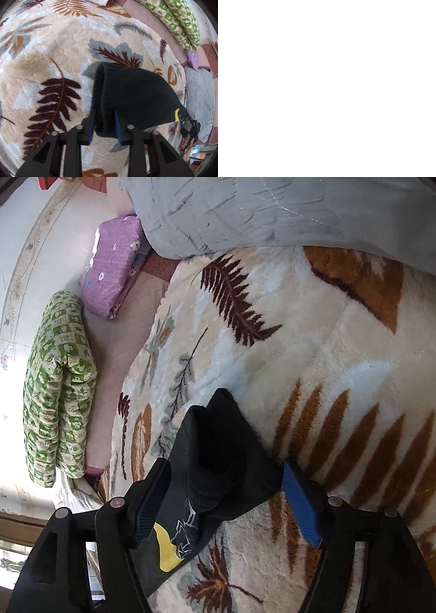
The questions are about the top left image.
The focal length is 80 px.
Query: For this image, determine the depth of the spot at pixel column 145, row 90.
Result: 15.2 cm.
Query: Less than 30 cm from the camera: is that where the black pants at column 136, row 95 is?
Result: Yes.
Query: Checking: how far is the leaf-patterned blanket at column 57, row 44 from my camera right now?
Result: 11.5 cm.
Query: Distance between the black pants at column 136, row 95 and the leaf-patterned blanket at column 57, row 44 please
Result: 16.7 cm.
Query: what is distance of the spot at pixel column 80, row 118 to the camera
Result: 11.8 cm.
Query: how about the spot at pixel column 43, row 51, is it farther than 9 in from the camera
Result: No.
